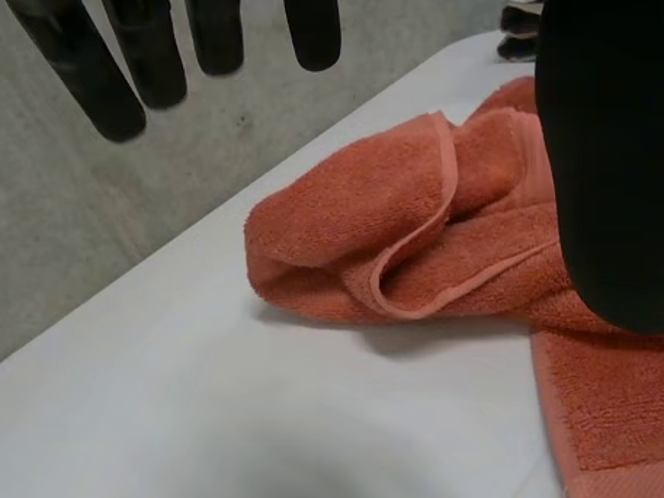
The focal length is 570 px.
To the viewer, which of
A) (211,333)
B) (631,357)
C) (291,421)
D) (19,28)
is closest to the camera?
(631,357)

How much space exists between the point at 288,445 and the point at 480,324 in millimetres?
130

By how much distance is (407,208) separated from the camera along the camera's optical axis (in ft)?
1.085

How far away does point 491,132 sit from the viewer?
36.5 cm

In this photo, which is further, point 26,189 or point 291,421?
point 26,189

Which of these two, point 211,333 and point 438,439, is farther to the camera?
point 211,333

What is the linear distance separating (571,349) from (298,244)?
0.542 ft

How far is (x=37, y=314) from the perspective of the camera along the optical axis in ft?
1.994

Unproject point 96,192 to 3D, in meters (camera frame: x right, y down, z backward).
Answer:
(-0.266, -0.064, -0.635)

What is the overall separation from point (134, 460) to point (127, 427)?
40mm

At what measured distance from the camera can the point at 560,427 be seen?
0.251 metres

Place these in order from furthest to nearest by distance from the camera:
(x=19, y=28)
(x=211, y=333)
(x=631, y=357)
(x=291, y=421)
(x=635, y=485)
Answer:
(x=19, y=28)
(x=211, y=333)
(x=291, y=421)
(x=631, y=357)
(x=635, y=485)

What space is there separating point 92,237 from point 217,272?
0.184 m

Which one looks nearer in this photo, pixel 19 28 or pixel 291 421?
pixel 291 421

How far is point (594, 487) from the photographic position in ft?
0.735

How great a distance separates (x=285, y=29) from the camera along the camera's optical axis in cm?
76.9

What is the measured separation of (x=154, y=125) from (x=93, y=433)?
38.8 cm

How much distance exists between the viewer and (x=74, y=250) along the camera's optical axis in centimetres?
62.6

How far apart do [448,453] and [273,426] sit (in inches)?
4.30

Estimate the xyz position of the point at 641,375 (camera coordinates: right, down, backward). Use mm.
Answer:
(139, 57, -259)

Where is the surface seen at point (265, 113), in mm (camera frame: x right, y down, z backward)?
(-90, -181, -763)

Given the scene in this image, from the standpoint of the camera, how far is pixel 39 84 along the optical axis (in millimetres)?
588

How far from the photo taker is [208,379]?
400 millimetres
